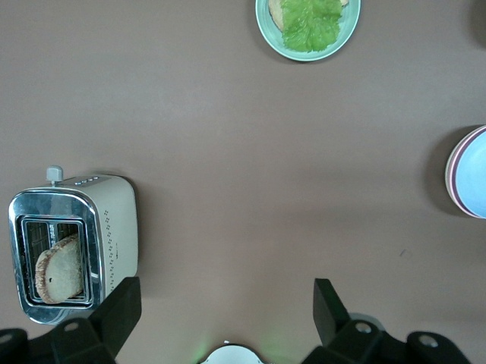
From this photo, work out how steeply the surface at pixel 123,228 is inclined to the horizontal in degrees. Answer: About 89°
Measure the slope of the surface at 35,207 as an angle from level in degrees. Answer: About 2°
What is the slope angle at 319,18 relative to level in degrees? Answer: About 10°
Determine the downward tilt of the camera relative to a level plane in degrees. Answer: About 80°
